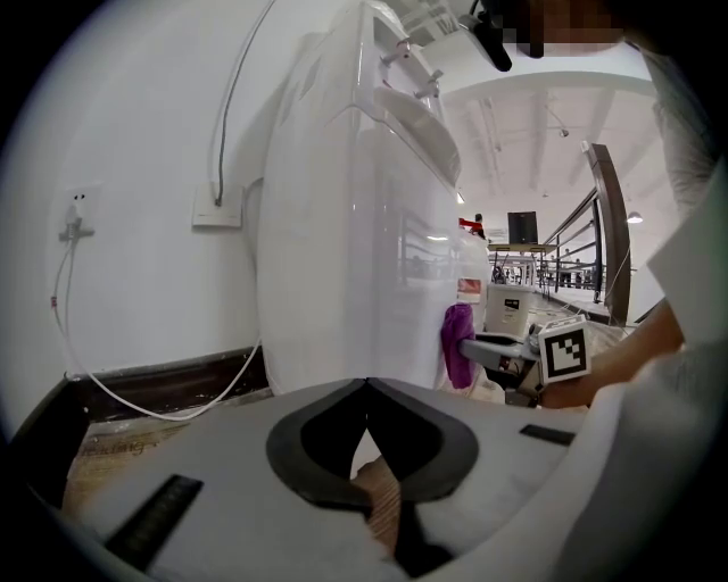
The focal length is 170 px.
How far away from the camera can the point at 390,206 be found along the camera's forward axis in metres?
0.15

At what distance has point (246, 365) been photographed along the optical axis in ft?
0.94

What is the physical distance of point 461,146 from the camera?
3058 millimetres

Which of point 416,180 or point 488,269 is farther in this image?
point 488,269

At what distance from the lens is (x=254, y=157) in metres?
0.26

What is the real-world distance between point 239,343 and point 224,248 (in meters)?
0.19

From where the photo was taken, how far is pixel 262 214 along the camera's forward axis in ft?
0.91

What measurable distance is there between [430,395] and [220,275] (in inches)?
14.17

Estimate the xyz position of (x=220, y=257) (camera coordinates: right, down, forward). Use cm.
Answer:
(-26.6, -6.0, 25.5)

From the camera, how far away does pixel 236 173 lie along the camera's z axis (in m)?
0.25

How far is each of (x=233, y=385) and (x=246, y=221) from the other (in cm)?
33.0

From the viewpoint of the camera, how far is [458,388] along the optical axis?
252 mm

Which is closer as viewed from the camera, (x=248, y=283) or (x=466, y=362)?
(x=466, y=362)

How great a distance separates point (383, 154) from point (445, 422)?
19.1 centimetres

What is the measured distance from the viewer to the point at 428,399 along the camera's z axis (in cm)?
7.1

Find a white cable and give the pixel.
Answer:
(175, 417)

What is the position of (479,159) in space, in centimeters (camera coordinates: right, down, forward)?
(302.1, -347.0, 338.4)

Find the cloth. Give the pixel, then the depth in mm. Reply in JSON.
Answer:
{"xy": [456, 341], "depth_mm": 257}

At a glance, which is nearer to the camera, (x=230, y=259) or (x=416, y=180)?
(x=416, y=180)

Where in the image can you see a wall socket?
[75, 216]
